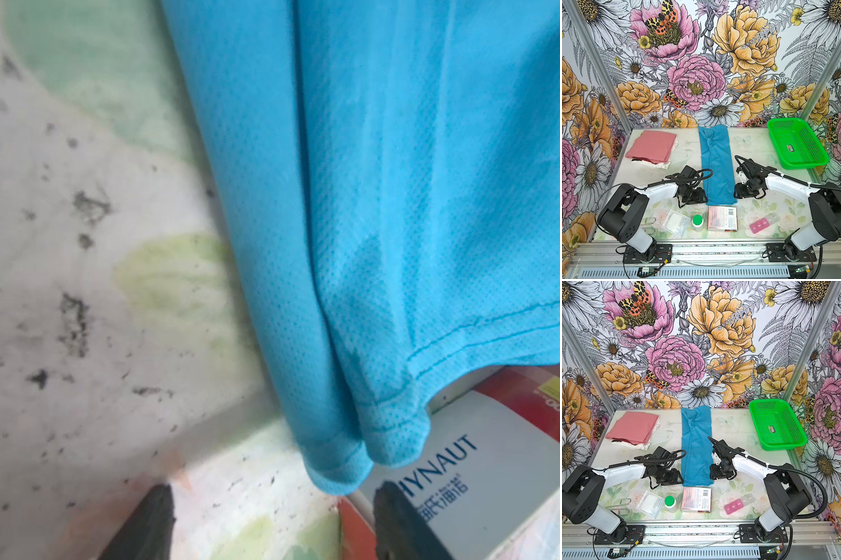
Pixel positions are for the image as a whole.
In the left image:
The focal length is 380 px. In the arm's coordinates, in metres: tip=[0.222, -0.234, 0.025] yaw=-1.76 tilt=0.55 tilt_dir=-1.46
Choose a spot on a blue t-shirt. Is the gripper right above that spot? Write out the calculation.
Blue t-shirt: pixel (394, 170)
Where the gripper would land: (242, 466)
Offset right in the picture: about 0.037 m
Offset up in the picture: about 0.075 m
Picture right, in the arm's axes = (cos(yaw), sin(yaw)) = (cos(-1.76), sin(-1.76)) = (-0.188, -0.982)
Picture up, in the arm's axes = (-sin(yaw), cos(yaw)) = (0.982, -0.188)
Move = offset right * picture right + offset up * picture up = 0.037 * (-0.188, -0.982) + 0.075 * (0.982, -0.188) = (0.067, -0.050) m
Goal = tip + move = (0.222, -0.234) + (0.067, -0.050) = (0.289, -0.284) m
Length of the move = sqrt(0.067^2 + (-0.050)^2) = 0.084 m
Lined up (within 0.02 m)? 0.084 >= 0.02, so no
